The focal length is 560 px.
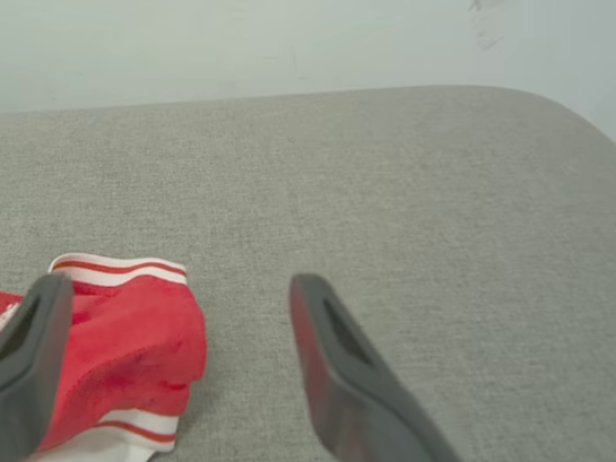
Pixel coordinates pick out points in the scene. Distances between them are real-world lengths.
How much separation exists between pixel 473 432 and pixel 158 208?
7.76 inches

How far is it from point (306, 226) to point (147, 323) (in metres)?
0.141

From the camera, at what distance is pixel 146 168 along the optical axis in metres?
0.353

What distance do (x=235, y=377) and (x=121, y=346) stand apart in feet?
0.208

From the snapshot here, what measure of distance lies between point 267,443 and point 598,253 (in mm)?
218

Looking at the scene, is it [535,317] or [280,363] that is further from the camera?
[535,317]

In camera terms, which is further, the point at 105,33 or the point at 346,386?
the point at 105,33

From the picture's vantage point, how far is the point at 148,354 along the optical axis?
190 mm

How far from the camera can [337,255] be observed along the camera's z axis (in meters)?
0.305

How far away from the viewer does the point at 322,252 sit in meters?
0.305

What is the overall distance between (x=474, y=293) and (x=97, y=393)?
194mm

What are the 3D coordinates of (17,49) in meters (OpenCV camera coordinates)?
(-0.302, -0.195, 0.537)

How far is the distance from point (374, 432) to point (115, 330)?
14.3 centimetres

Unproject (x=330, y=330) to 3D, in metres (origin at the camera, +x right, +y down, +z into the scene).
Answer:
(0.003, 0.017, 0.095)

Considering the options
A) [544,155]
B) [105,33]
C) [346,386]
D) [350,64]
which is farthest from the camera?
[350,64]

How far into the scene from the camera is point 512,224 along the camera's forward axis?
34.8 centimetres

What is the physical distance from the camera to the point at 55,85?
1.866ft

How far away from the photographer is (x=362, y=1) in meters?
0.599

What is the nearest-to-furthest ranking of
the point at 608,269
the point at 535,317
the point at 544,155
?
the point at 535,317
the point at 608,269
the point at 544,155

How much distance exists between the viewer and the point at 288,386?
238mm

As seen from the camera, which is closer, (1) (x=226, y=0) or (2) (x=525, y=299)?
(2) (x=525, y=299)

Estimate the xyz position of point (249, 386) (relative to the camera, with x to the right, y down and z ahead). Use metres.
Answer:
(-0.025, 0.067, 0.235)

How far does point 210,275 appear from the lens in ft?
0.921
